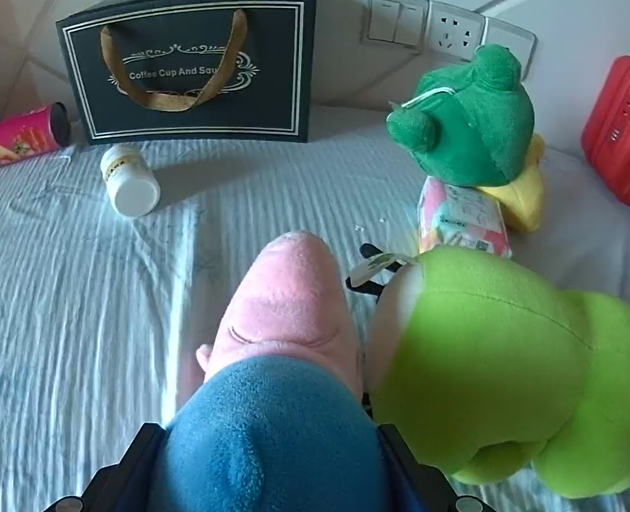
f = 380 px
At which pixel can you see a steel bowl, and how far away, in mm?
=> no steel bowl visible
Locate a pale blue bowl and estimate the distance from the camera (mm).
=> pale blue bowl not visible
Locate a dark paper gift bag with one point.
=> (188, 73)
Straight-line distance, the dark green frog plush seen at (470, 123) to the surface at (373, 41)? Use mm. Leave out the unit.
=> 265
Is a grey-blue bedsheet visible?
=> yes
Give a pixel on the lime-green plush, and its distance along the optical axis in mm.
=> (508, 383), 154 mm
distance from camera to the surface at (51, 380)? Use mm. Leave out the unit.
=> 214
